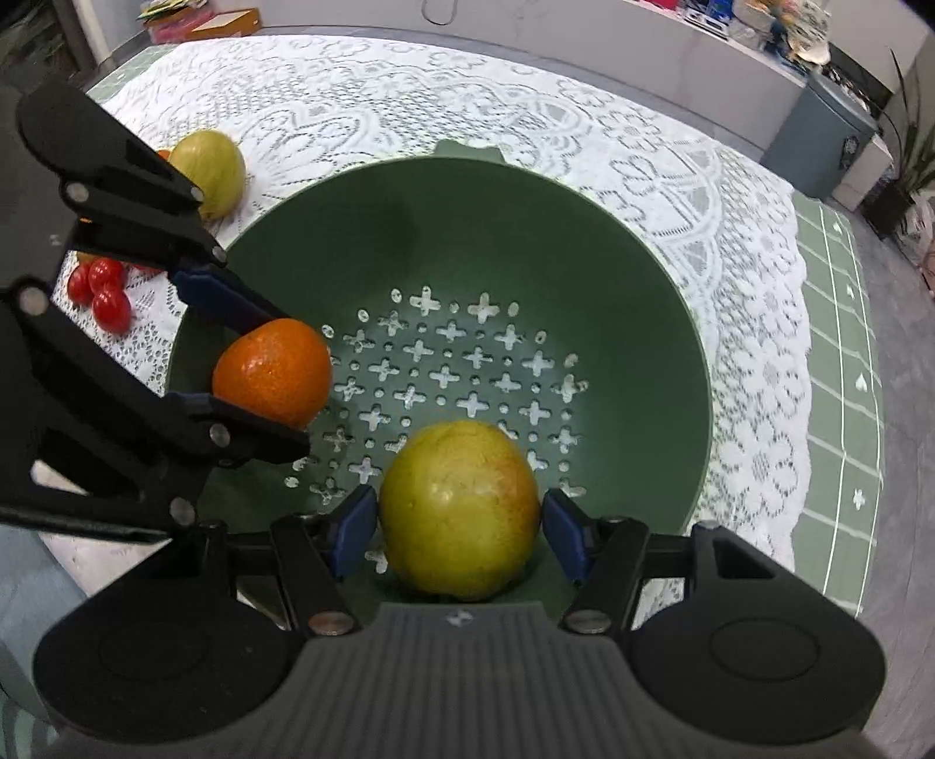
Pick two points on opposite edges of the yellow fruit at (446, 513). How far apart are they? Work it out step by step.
Actual size ~ 5.1 cm
Endpoints: (381, 524), (537, 498)
Size in pixels = sqrt((537 - 381)**2 + (524 - 498)**2) = 158 px
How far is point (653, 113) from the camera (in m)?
0.347
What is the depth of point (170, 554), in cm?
7.4
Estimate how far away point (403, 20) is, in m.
1.146
